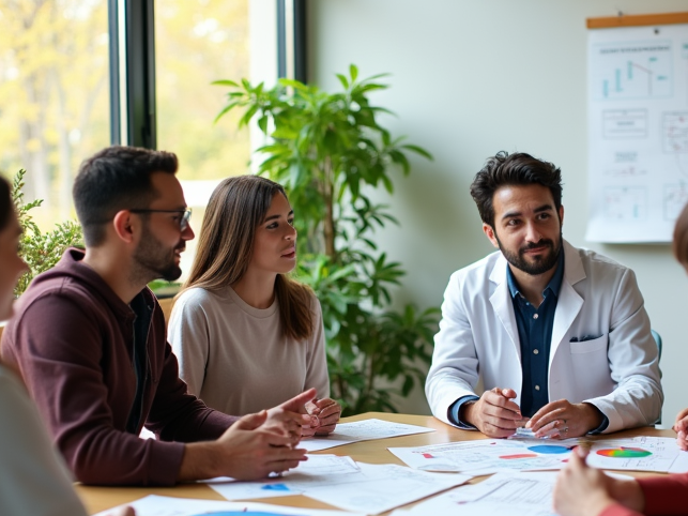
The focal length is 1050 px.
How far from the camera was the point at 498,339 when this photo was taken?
2.96 metres

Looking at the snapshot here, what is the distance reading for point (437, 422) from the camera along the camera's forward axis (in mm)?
2662

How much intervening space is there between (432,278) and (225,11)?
1507 millimetres

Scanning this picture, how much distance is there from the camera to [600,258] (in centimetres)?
299

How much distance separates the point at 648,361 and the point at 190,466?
1336 mm

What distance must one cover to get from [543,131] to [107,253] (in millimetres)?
2812

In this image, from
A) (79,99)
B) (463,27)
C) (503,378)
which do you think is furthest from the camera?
(463,27)

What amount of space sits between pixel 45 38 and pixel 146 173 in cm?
188

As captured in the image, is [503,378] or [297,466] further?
[503,378]

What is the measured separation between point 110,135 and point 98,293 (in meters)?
2.16

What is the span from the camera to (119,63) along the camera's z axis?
13.9ft

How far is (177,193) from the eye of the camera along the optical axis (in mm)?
2293

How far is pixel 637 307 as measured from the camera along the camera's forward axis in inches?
111

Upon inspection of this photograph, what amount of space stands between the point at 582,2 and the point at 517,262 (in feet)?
6.60

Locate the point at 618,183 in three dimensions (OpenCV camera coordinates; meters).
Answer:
(1.18, -0.32, 4.47)

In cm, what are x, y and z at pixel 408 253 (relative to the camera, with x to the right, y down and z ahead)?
(30, -2, 490)

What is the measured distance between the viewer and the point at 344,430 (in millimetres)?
2547

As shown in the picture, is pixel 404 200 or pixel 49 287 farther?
pixel 404 200

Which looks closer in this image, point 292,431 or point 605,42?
point 292,431

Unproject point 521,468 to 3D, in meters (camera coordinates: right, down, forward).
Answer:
(0.36, 0.42, 2.08)

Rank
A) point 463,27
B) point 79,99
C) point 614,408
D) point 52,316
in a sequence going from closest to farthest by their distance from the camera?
point 52,316
point 614,408
point 79,99
point 463,27

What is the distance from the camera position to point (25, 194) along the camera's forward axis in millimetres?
3798

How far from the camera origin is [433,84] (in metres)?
4.84
